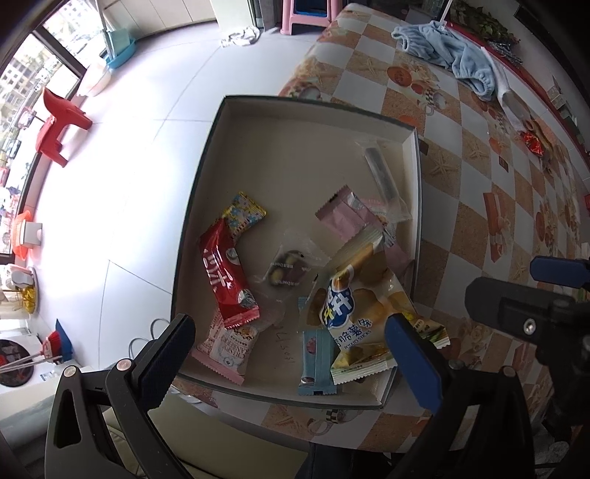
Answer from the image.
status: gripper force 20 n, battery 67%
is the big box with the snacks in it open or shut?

open

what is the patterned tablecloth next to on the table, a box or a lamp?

there's a box sitting on the patterned tablecloth.

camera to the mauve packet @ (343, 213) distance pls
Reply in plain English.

About 181mm from the camera.

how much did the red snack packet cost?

i can't tell its price from a photo.

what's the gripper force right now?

20 n

